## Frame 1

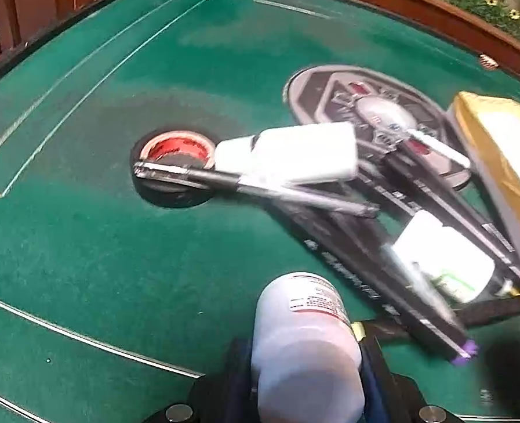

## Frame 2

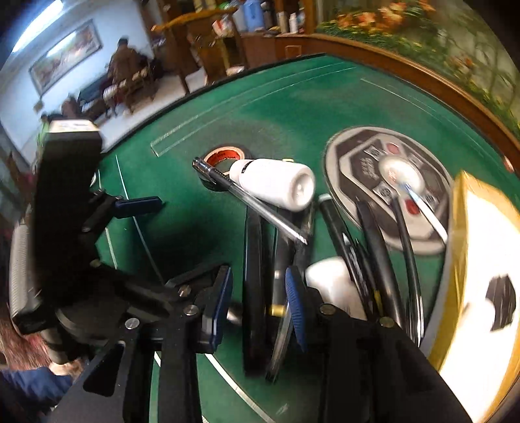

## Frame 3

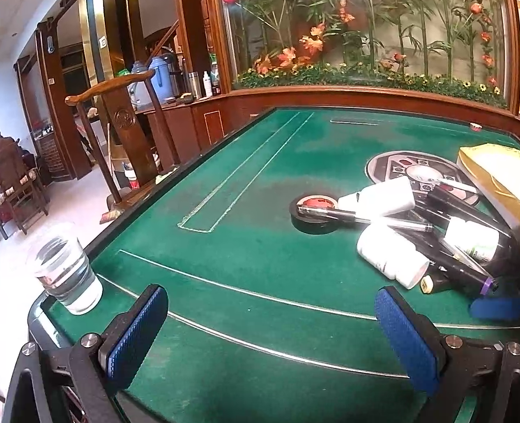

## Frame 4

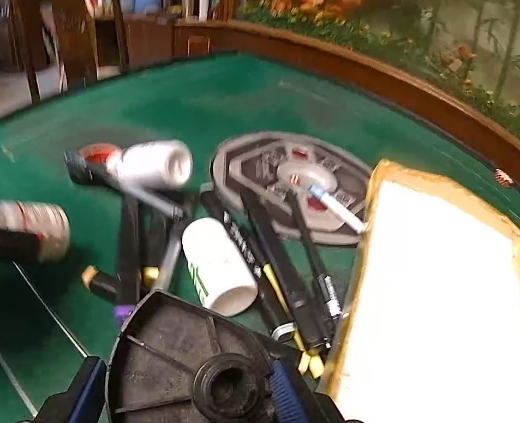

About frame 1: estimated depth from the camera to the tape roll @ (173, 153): 235 millimetres.
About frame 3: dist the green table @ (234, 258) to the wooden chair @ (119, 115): 1003 millimetres.
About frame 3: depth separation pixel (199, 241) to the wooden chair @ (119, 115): 639 millimetres.
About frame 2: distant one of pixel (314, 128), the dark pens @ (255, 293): Pixel (314, 128).
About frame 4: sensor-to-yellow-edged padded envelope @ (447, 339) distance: 200 millimetres.
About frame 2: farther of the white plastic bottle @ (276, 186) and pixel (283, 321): The white plastic bottle @ (276, 186).
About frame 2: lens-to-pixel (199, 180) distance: 209 millimetres.
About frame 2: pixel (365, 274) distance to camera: 125 millimetres.
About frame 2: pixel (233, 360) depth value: 117 millimetres.
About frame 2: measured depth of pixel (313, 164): 201 millimetres.
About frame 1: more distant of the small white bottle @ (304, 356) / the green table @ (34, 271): The green table.
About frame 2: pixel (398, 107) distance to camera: 261 millimetres.
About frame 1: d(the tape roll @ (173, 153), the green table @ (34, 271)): 118 millimetres.
